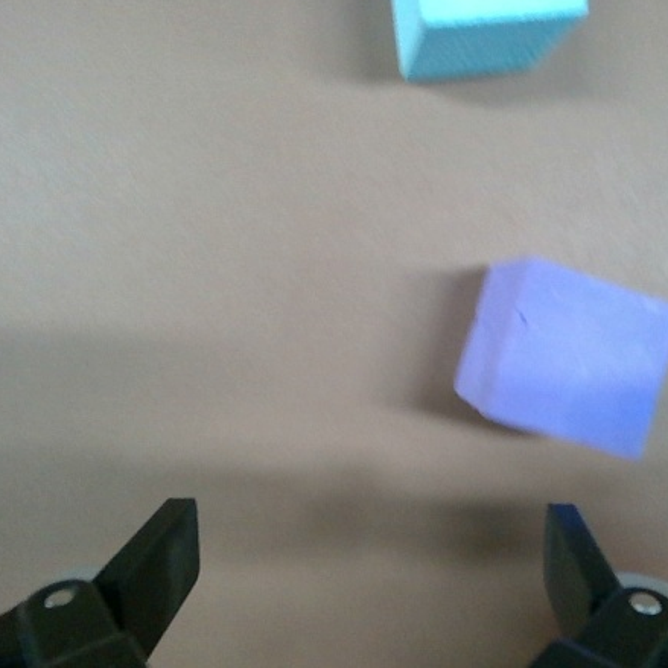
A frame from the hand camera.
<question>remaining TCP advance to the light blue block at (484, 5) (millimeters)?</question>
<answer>The light blue block at (484, 5): 52 mm.</answer>
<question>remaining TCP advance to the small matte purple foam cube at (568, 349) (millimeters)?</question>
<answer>The small matte purple foam cube at (568, 349): 49 mm.</answer>
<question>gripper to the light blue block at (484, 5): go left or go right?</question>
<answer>Right.</answer>
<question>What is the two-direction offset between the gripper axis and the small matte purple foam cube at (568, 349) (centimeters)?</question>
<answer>The in-plane displacement from the gripper axis to the small matte purple foam cube at (568, 349) amounts to 6.7 cm right and 4.4 cm up.</answer>
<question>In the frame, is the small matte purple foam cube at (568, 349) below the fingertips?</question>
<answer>No.</answer>
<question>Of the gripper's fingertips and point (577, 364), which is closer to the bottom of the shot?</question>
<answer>The gripper's fingertips are closer to the bottom edge than point (577, 364).</answer>
